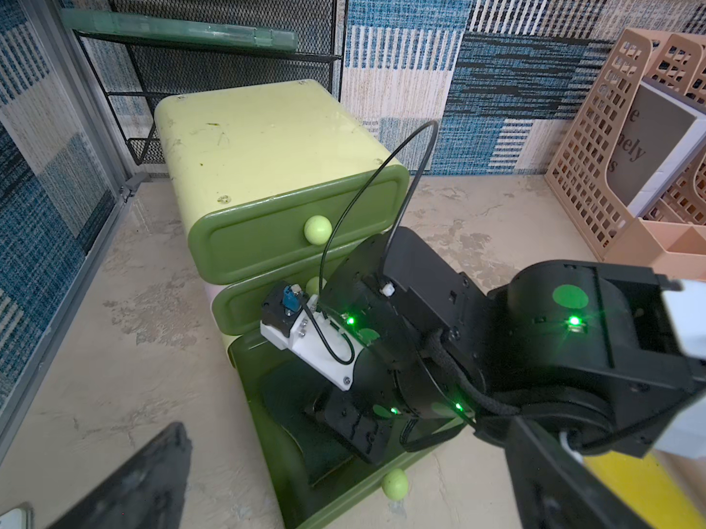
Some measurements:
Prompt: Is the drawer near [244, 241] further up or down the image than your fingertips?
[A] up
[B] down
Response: A

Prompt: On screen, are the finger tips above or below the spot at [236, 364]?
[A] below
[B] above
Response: A

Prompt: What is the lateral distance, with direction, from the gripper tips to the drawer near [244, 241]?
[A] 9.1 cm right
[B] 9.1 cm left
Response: B

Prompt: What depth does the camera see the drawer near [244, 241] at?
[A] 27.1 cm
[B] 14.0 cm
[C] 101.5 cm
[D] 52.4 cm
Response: A

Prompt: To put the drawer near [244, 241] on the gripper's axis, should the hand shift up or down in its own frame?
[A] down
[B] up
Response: A

